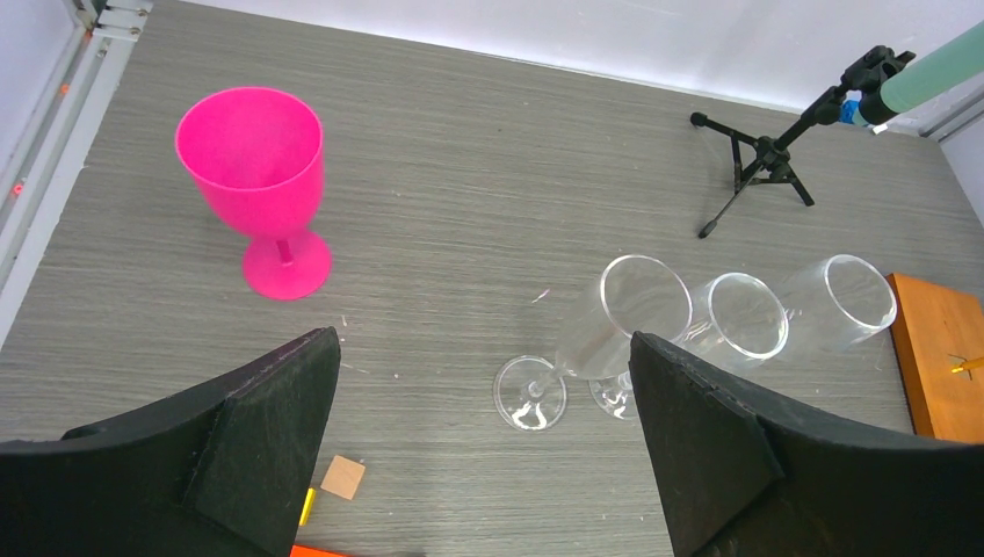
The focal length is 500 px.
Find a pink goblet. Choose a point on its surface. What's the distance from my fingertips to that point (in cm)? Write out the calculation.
Where the fingertips would meet: at (480, 341), depth ~ 14.9 cm
Pink goblet: at (247, 138), depth ~ 34.6 cm
Forward = object depth - fingertip depth = 34.6 - 14.9 = 19.7 cm
Right of the fingertips ~ -16.6 cm
Down from the fingertips ~ -11.6 cm
Distance = sqrt(forward**2 + right**2 + down**2) = sqrt(19.7**2 + (-16.6)**2 + (-11.6)**2) = 28.3 cm
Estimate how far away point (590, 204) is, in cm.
56.0
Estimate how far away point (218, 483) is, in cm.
8.4
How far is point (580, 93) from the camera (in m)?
0.638
